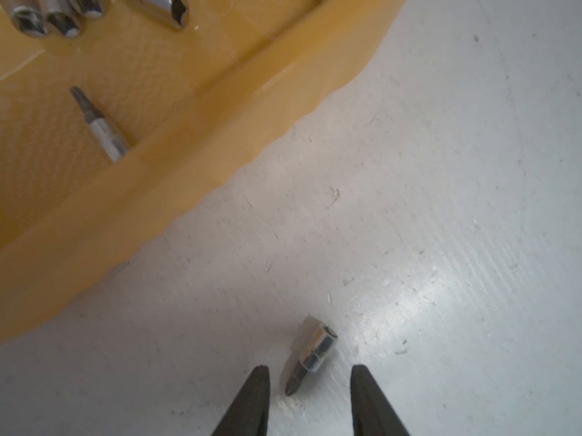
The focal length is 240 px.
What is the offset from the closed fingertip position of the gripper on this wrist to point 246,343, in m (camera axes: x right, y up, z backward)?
(-0.019, 0.000, -0.015)

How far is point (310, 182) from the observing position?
0.115 m

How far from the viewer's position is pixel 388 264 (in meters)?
0.115

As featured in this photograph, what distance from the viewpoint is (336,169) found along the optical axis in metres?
0.116

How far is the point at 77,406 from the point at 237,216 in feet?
0.349

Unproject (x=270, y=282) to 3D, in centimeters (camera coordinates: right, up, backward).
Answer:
(-1.0, -2.8, -11.1)

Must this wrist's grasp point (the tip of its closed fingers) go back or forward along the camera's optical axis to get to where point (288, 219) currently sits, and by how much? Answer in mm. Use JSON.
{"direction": "forward", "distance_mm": 20}

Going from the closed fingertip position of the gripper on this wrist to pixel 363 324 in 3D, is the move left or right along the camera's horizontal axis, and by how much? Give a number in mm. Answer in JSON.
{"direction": "right", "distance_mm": 34}

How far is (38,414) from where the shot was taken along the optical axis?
0.104 metres

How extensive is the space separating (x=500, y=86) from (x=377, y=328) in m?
0.125

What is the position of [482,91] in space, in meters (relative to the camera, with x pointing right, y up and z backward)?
(0.093, 0.058, -0.122)

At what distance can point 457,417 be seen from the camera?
114 millimetres

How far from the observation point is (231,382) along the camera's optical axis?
0.353 ft

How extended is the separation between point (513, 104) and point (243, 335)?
166mm

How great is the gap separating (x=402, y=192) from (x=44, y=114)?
16.2 cm

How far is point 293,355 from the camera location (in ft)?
0.358

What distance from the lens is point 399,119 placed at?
11.9 cm

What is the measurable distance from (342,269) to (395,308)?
3.1cm

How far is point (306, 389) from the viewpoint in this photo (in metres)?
0.108

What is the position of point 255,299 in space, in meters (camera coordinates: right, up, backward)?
(-0.016, -0.035, -0.110)

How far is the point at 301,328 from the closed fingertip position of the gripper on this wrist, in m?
0.019
